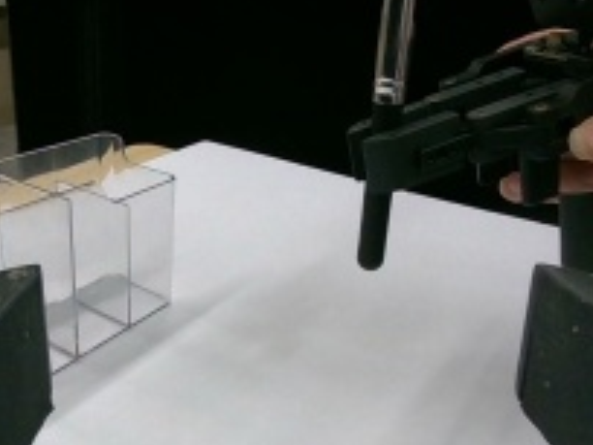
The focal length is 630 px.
- Point (216, 417) is it farther from camera than point (15, 301)?
- yes
- Point (231, 402) is it farther from camera than point (364, 335)?
- no
- Point (265, 391) is it farther from camera than point (437, 123)?
- yes
- How far apart, point to point, are point (231, 402) and point (265, 391)?
- about 2.2 cm
- Point (132, 213) — depth?
- about 34.0 cm
